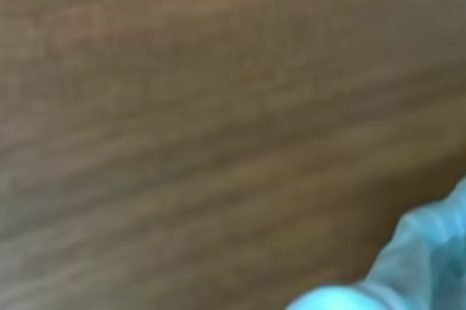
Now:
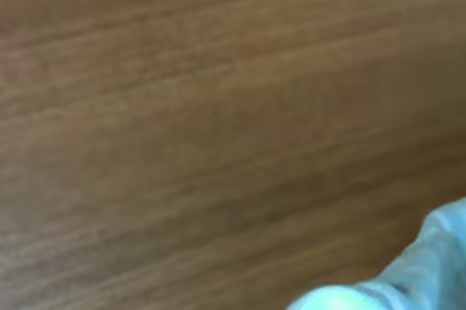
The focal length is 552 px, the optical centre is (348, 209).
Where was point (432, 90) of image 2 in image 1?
[397, 22]
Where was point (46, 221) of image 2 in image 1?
out of view
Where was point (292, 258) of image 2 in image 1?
[239, 210]
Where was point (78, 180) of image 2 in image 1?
out of view
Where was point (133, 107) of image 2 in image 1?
[46, 35]
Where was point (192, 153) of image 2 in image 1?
[119, 90]
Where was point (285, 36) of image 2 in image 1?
out of view
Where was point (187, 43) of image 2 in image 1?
out of view
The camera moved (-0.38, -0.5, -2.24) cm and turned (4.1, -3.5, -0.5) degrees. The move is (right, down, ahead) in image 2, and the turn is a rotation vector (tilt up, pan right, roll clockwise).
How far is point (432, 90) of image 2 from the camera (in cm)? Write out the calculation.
Match in image 1: (397, 22)
Lens distortion: small
Without the rotation = (397, 22) rotated by (-4.1, 3.5, 0.5) degrees = (431, 64)
Shift in y = 64 - 90 = -26 px
Pixels from centre = 64 - 209 = -145 px
Depth = (focal length * move down - pixels from centre * move ahead) / shift = (552 * (-0.5) - (-145) * (-2.24)) / (-26) = (-276 - 324.8) / (-26) = -600.8 / (-26) = 23.1 cm
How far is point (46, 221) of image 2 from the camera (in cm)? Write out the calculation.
Match in image 1: out of view, so can't triangulate
Depth by eye ~ 18.5 cm
